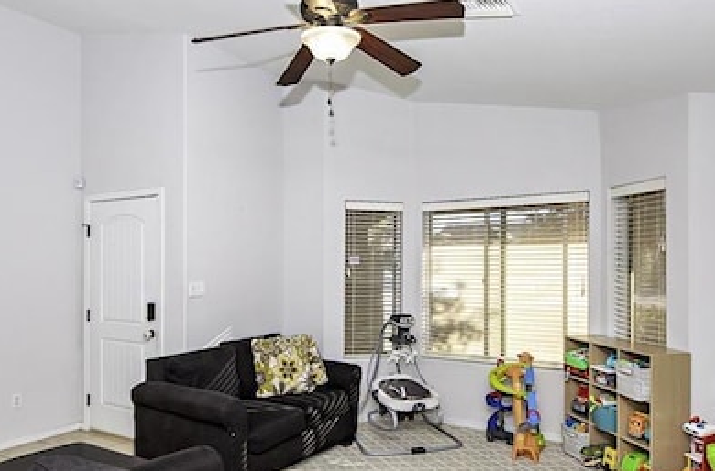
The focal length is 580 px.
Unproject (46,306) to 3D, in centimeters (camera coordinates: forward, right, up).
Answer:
(488, -256, -60)

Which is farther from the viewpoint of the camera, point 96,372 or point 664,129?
point 96,372

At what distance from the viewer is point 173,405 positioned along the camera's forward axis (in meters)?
3.66

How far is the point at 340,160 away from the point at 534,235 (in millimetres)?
1915

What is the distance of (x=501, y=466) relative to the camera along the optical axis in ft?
13.8

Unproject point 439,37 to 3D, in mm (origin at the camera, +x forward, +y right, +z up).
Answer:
(3804, 526, 1249)

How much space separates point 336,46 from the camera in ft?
9.54

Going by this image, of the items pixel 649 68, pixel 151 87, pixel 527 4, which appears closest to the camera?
pixel 527 4

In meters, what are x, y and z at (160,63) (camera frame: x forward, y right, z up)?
(4.75, -1.53, 1.33)

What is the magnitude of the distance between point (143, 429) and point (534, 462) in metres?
2.84

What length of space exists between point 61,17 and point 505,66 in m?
3.41

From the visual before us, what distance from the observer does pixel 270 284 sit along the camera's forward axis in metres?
5.45

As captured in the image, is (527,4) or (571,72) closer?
(527,4)

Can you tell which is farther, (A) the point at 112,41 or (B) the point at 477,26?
(A) the point at 112,41

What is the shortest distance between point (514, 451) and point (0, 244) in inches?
169

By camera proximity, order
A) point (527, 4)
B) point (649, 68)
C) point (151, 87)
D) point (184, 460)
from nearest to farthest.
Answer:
point (184, 460), point (527, 4), point (649, 68), point (151, 87)

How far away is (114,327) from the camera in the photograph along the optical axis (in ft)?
16.1

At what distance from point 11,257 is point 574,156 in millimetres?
4651

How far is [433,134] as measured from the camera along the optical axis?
560 cm

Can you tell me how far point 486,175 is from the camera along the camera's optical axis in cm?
535

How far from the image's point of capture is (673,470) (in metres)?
3.72

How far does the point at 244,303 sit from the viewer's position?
512 cm

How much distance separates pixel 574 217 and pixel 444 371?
184 centimetres
